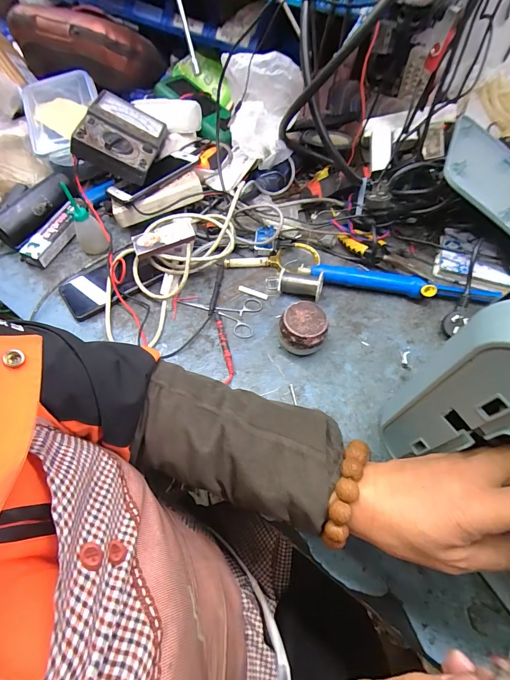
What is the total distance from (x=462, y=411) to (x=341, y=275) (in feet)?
0.981

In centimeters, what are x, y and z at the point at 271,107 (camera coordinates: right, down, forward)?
(2.5, -37.5, 54.7)

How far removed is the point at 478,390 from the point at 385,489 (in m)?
0.104

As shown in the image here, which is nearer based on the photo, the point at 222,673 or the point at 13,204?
the point at 222,673

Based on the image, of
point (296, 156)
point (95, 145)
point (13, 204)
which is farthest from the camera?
point (296, 156)

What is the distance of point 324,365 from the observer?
454mm

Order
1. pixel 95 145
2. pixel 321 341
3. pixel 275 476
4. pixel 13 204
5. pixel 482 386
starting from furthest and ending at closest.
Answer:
pixel 13 204
pixel 95 145
pixel 321 341
pixel 275 476
pixel 482 386

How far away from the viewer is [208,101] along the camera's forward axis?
0.696 metres

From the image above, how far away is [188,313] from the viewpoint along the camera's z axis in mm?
493

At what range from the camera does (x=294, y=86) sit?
51.9 centimetres

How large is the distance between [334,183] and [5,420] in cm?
60.9

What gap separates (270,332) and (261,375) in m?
0.070

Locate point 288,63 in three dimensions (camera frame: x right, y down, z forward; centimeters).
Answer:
(4.8, -39.4, 48.7)

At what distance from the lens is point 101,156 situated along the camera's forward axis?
481 millimetres

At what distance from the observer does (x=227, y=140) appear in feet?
2.261

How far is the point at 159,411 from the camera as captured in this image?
1.026 ft

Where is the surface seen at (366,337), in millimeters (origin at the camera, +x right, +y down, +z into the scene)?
(159, -2, 482)

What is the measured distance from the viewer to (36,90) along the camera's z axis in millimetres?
635

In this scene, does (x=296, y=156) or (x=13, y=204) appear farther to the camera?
(x=296, y=156)

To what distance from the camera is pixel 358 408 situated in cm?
42.3

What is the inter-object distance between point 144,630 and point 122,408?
15.9 centimetres

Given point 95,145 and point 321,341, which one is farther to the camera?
point 95,145

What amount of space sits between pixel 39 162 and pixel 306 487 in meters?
0.754
